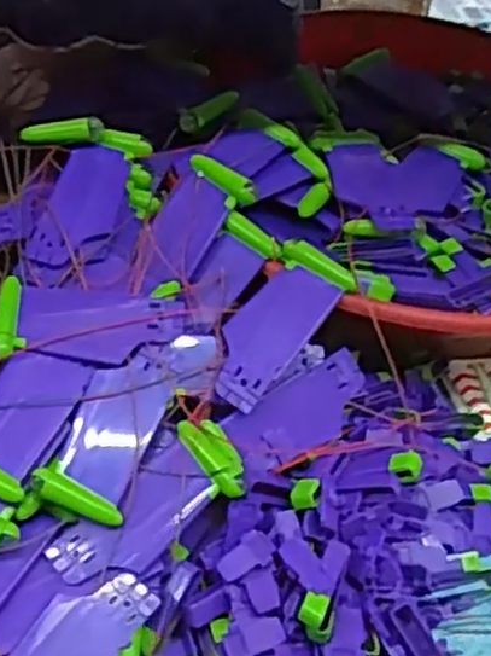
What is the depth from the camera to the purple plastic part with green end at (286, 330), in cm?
40.4
